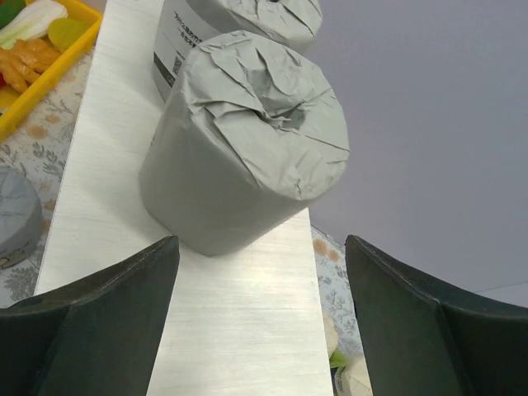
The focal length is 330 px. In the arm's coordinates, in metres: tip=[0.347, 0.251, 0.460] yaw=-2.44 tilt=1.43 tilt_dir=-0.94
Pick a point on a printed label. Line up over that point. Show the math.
Printed label: pixel (182, 29)
Spot straight below the gripper: (200, 293)
Error right in the image ≈ -0.054 m
Error up in the image ≈ 0.152 m
Image right, in the arm's axes = (cos(yaw), sin(yaw)) = (cos(-2.44), sin(-2.44)) = (-0.764, -0.645)
Image up, in the arm's axes = (-sin(yaw), cos(yaw)) = (0.645, -0.764)
Move = error right × image right + error up × image up = -0.054 × (-0.764, -0.645) + 0.152 × (0.645, -0.764) = (0.139, -0.081) m
New position = tip + move = (0.347, 0.251) + (0.139, -0.081) = (0.486, 0.170) m
Length of the move = √(0.139² + (-0.081)²) = 0.161 m
Lined up already (within 0.02 m)? 0.161 ≥ 0.02, so no
